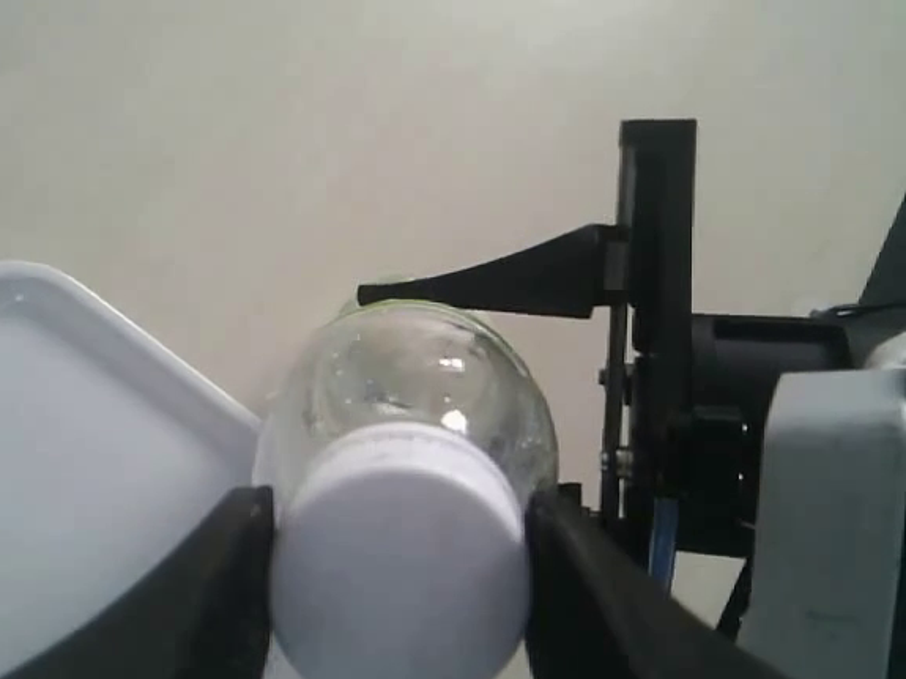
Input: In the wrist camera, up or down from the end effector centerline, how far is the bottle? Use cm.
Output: up: 2.2
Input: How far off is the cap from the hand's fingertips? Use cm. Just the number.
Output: 2.1
